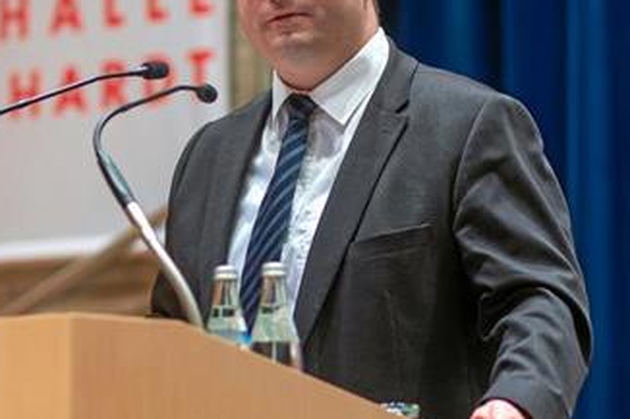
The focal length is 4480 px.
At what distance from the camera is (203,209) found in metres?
5.94

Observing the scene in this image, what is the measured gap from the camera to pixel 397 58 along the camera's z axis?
5.80 metres

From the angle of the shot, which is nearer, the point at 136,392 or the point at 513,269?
the point at 136,392

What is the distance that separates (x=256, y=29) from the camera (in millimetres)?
5847

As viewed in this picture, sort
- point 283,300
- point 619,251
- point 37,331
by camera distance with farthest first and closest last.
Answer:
1. point 619,251
2. point 283,300
3. point 37,331

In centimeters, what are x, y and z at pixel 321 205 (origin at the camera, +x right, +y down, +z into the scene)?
(1, 0, 561)

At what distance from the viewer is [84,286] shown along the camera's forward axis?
35.4 feet

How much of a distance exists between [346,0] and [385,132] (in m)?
0.28

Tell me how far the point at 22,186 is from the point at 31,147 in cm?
10

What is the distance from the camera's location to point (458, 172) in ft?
17.8

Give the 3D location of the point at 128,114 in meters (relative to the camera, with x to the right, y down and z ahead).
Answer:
(-0.44, -0.22, 10.57)

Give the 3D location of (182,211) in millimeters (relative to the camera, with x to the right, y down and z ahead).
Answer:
(-178, 3, 6041)

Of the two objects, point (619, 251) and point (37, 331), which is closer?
point (37, 331)

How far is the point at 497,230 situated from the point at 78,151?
5625 millimetres

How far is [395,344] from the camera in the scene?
5.39 meters

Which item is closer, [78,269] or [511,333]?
[511,333]

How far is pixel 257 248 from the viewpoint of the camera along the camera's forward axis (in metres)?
5.64

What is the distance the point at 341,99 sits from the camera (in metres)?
5.78

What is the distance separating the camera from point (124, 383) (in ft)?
13.5

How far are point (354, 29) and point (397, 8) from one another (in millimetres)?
4395

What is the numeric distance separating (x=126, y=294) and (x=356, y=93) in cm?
491

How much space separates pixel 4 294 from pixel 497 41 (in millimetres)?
1751

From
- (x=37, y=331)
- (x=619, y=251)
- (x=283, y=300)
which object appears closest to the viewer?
(x=37, y=331)
